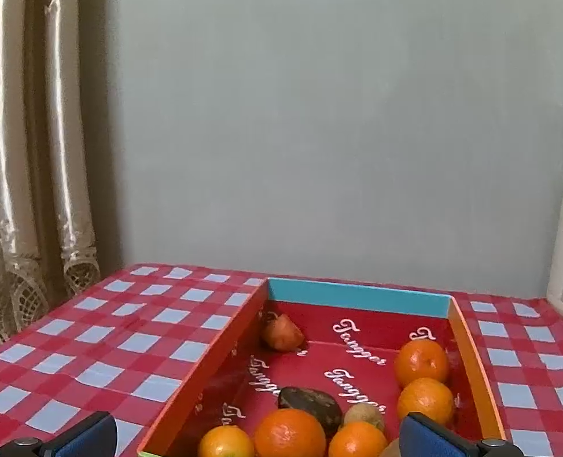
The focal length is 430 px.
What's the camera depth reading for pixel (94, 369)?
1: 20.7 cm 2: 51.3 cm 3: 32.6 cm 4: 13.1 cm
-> 3
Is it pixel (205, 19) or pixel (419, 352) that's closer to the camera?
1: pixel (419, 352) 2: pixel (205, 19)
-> 1
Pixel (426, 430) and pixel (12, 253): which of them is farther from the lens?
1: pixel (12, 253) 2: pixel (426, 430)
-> 1
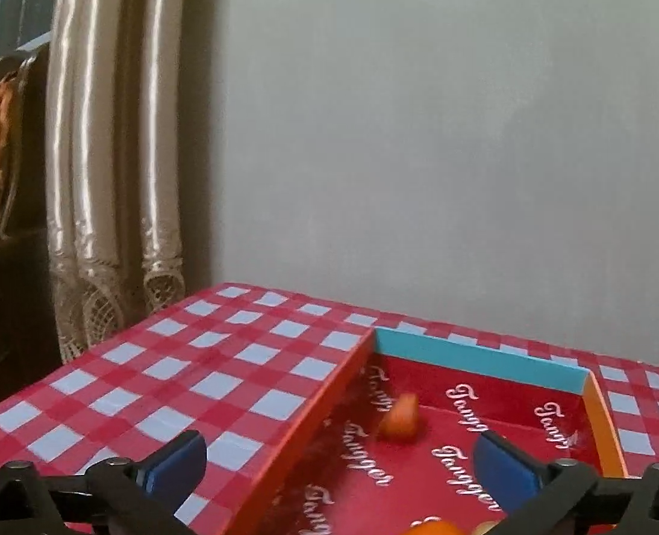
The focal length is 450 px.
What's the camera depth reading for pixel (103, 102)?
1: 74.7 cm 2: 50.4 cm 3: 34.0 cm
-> 2
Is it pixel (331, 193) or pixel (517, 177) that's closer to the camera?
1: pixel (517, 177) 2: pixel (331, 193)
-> 1
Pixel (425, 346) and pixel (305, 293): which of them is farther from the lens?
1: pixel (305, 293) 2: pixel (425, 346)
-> 1
